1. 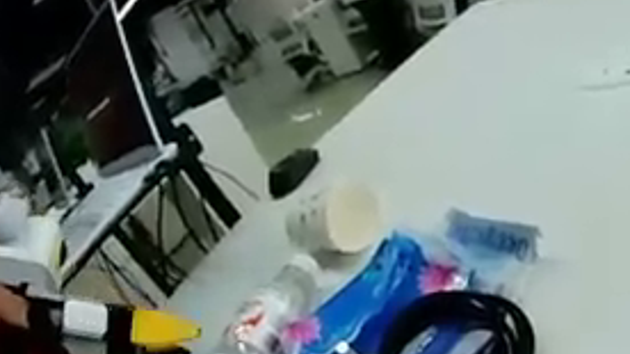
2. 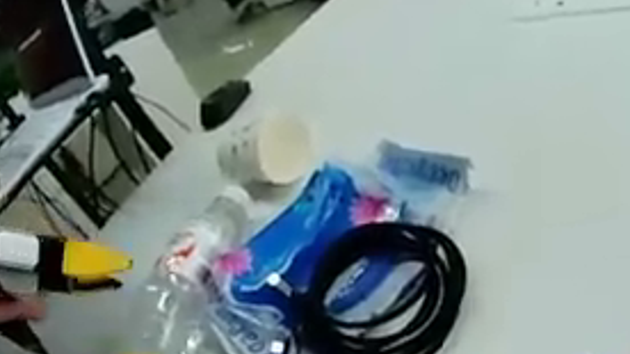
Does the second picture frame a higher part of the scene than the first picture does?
no
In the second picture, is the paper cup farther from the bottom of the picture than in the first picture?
yes
